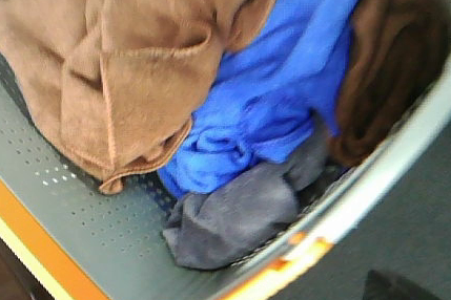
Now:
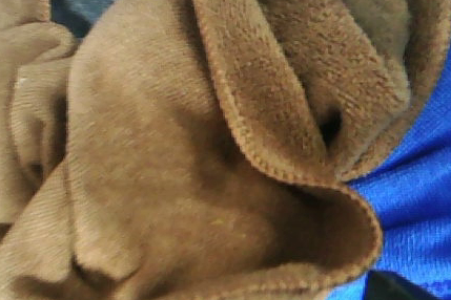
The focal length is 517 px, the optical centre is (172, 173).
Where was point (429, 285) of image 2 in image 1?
[263, 100]
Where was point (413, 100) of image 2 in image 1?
[258, 0]
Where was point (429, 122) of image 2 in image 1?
[269, 14]
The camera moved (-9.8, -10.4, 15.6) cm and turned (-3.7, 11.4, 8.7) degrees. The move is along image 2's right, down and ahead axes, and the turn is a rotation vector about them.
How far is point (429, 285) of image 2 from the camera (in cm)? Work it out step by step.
In image 1: (263, 100)
Lens distortion: small
Without the rotation = (263, 100) rotated by (3.7, -11.4, -8.7) degrees = (145, 62)
Disparity in x = 145 − 429 = -284 px
Pixels from centre = 145 − 172 = -27 px
Depth = (focal length × move right − pixels from centre × move ahead) ÷ disparity = (517 × (-9.8) − (-27) × 15.6) ÷ (-284) = (-5066.6 − (-421.2)) ÷ (-284) = -4645.4 ÷ (-284) = 16.4 cm
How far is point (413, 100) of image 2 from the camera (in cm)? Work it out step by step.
In image 1: (258, 0)
Lens distortion: small
Without the rotation = (258, 0) rotated by (3.7, -11.4, -8.7) degrees = (125, -40)
Disparity in x = 125 − 413 = -288 px
Pixels from centre = 125 − 172 = -47 px
Depth = (focal length × move right − pixels from centre × move ahead) ÷ disparity = (517 × (-9.8) − (-47) × 15.6) ÷ (-288) = (-5066.6 − (-733.2)) ÷ (-288) = -4333.4 ÷ (-288) = 15.0 cm
